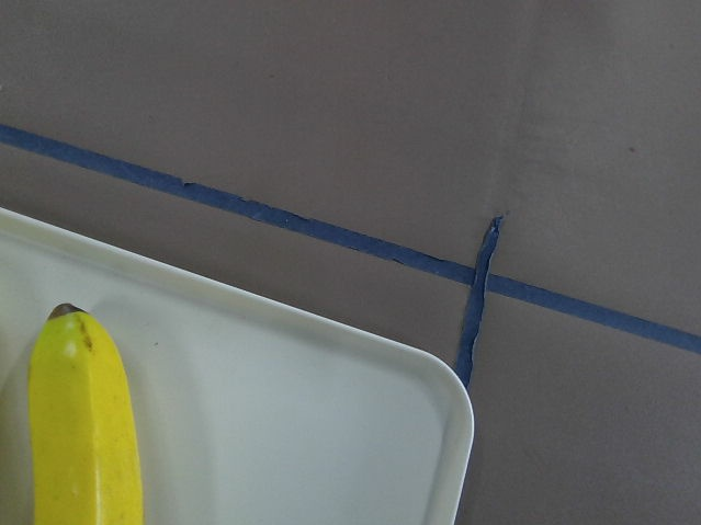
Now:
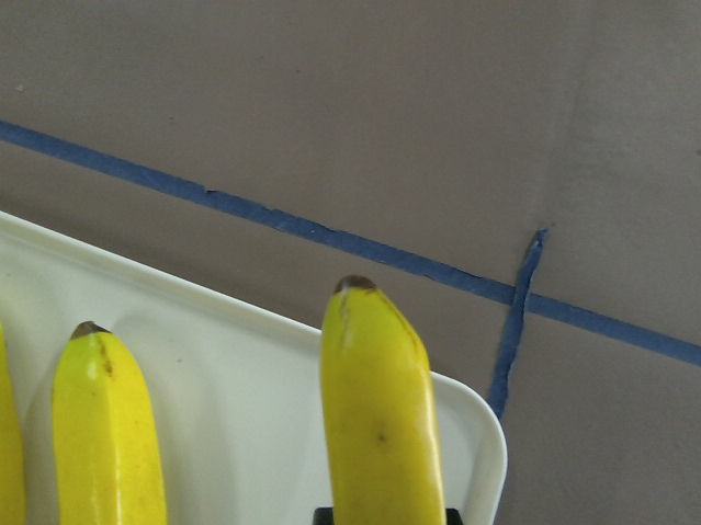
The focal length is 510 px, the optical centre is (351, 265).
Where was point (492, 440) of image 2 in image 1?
[459, 408]
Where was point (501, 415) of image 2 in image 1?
[468, 386]
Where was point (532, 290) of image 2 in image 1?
[491, 272]
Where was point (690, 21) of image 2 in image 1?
[618, 38]
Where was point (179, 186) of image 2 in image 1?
[156, 179]
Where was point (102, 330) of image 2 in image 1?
[80, 310]
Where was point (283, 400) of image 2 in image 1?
[260, 378]
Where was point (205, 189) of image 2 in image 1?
[183, 181]
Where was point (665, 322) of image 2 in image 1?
[612, 299]
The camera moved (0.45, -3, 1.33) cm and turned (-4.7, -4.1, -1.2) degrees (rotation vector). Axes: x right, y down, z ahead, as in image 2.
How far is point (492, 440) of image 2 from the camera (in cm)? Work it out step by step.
In image 1: (459, 408)
Lens distortion: small
With the camera's turn undone = (459, 408) rotated by (4.7, 4.1, 1.2) degrees = (493, 368)
Disparity in y = 368 - 440 = -72 px
Pixels from centre = 368 - 265 = 103 px
Depth = (focal length * move down - pixels from centre * move ahead) / disparity = (510 * (-3) - 103 * 1.33) / (-72) = (-1530 - 136.99) / (-72) = -1666.99 / (-72) = 23.2 cm
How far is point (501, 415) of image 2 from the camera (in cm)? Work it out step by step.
In image 1: (468, 386)
Lens distortion: small
With the camera's turn undone = (468, 386) rotated by (4.7, 4.1, 1.2) degrees = (503, 347)
Disparity in y = 347 - 415 = -68 px
Pixels from centre = 347 - 265 = 82 px
Depth = (focal length * move down - pixels from centre * move ahead) / disparity = (510 * (-3) - 82 * 1.33) / (-68) = (-1530 - 109.06) / (-68) = -1639.06 / (-68) = 24.1 cm
